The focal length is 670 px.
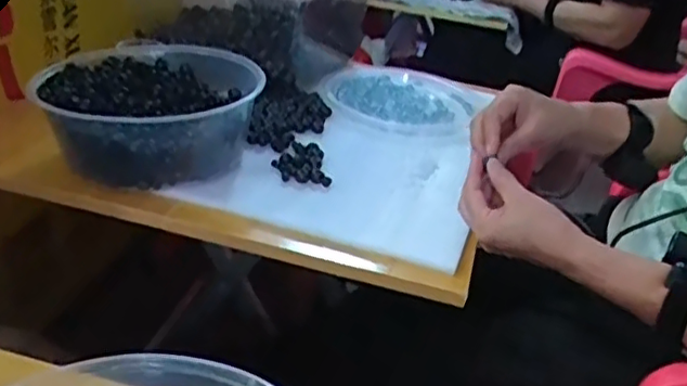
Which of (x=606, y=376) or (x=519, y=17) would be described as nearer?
(x=606, y=376)

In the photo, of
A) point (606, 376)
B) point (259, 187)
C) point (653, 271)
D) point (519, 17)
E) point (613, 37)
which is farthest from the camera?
point (519, 17)

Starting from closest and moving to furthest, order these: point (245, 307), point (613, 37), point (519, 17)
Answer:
point (245, 307)
point (613, 37)
point (519, 17)

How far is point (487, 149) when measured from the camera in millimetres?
666

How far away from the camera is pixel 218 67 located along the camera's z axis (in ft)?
2.563

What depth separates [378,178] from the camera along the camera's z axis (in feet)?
2.482

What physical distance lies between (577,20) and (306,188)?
30.63 inches

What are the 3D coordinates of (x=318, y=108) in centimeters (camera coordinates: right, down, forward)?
(-3.3, -10.9, 87.7)

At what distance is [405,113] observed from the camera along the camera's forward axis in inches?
34.91

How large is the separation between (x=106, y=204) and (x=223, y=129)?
136 millimetres

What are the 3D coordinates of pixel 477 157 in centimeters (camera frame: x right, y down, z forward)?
(13.1, -3.4, 65.8)

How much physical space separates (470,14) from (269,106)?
69.5 centimetres

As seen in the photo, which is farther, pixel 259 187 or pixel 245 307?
pixel 245 307

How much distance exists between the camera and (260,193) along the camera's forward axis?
689mm

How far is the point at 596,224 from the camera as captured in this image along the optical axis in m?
0.854

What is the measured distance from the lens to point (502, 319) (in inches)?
26.59

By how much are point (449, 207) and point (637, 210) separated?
19.7 centimetres

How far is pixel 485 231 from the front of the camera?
0.626 metres

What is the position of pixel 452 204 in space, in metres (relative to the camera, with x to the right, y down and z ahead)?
(0.119, 0.012, 0.736)

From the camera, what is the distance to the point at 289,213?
667mm

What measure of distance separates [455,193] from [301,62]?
11.86 inches

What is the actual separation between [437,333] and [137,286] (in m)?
0.606

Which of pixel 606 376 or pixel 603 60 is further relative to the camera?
pixel 603 60
